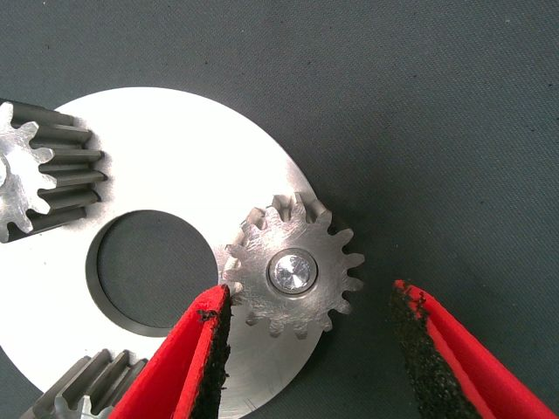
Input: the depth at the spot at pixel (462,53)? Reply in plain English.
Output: Along the camera's viewing axis, the spot at pixel (462,53) is 12.6cm out.
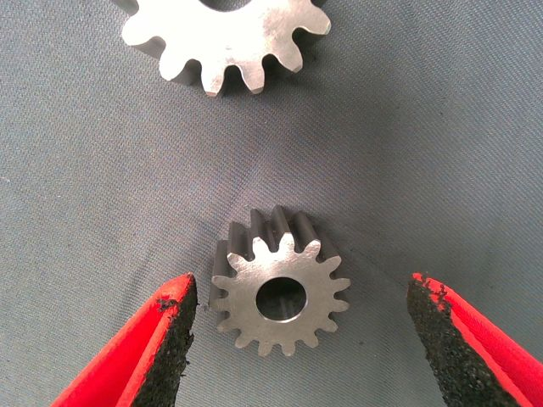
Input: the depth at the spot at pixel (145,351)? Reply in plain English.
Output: Along the camera's viewing axis, the spot at pixel (145,351) is 6.4cm out.
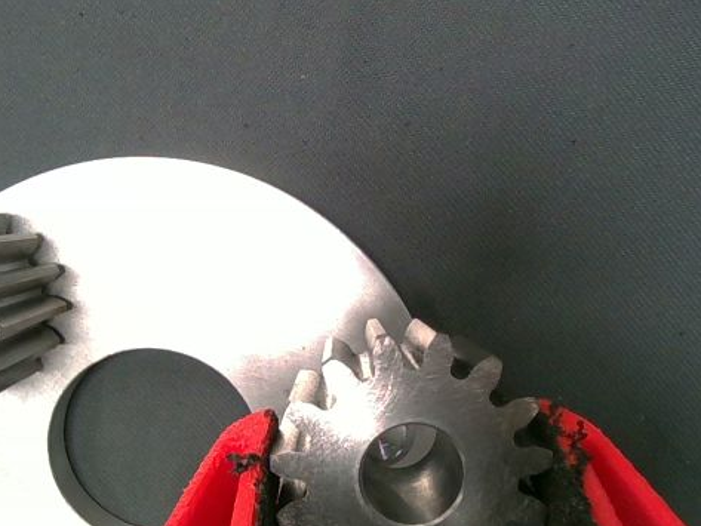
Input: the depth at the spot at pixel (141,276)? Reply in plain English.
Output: Along the camera's viewing axis, the spot at pixel (141,276) is 13.0cm out.
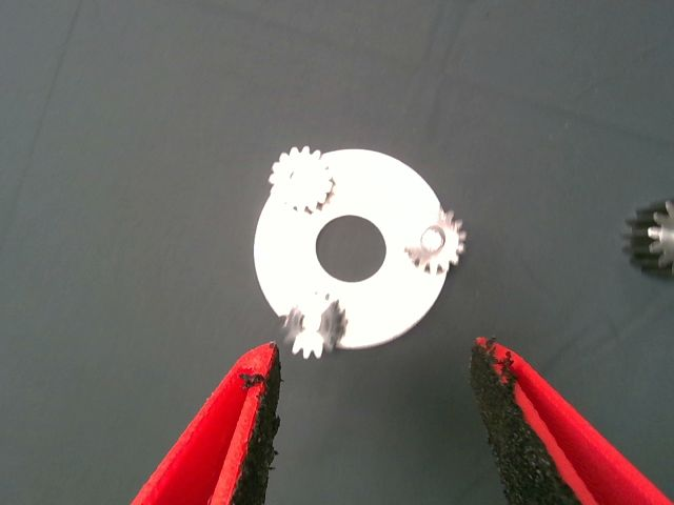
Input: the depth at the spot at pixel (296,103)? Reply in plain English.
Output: Along the camera's viewing axis, the spot at pixel (296,103) is 30.1cm out.
